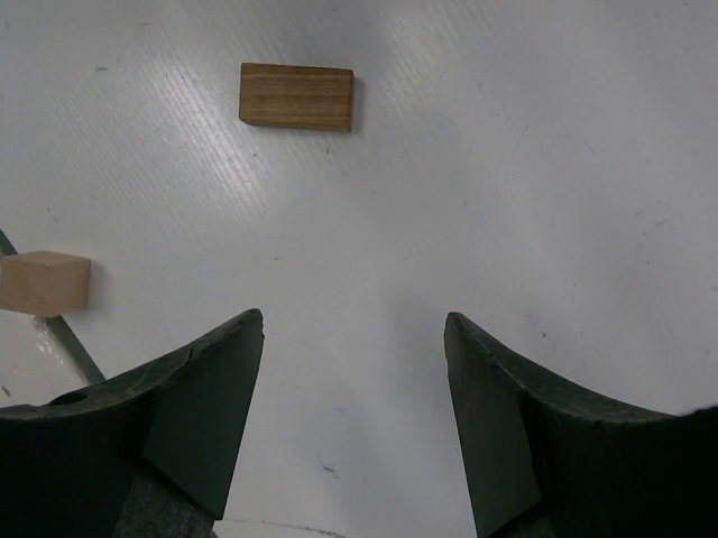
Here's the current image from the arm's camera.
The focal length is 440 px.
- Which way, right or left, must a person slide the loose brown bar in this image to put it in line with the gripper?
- right
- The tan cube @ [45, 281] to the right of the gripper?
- no
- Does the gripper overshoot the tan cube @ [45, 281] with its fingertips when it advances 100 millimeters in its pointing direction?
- yes
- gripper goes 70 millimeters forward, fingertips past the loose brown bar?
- no
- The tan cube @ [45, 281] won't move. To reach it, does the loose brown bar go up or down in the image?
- down
